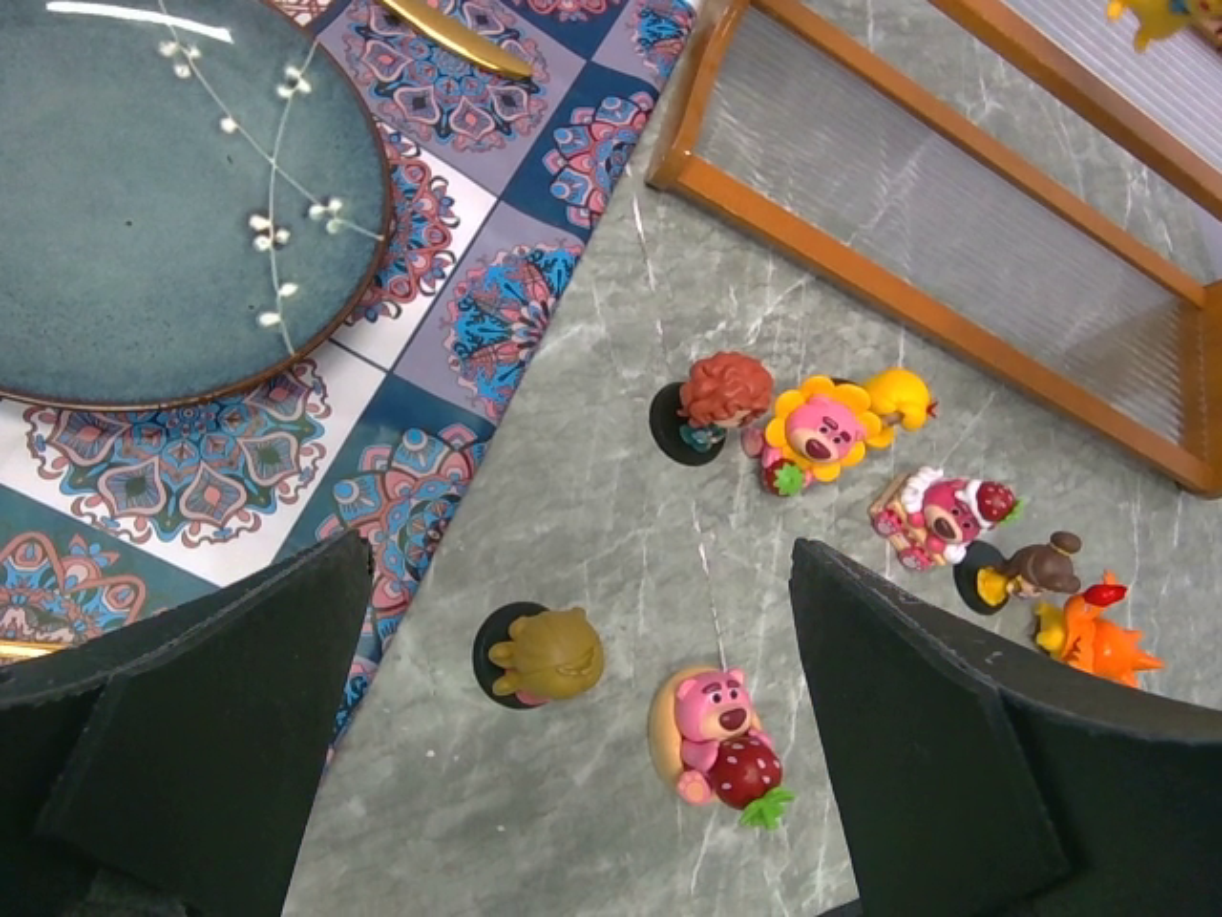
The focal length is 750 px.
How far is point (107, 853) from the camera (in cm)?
7.2
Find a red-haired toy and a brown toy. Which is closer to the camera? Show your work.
Red-haired toy: pixel (722, 396), depth ≈ 35.6 cm
Brown toy: pixel (537, 654), depth ≈ 29.2 cm
Depths: 29.2 < 35.6
Answer: brown toy
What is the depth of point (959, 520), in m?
0.403
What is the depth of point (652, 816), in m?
0.345
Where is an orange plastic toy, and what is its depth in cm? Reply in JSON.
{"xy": [1075, 635], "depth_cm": 44.4}
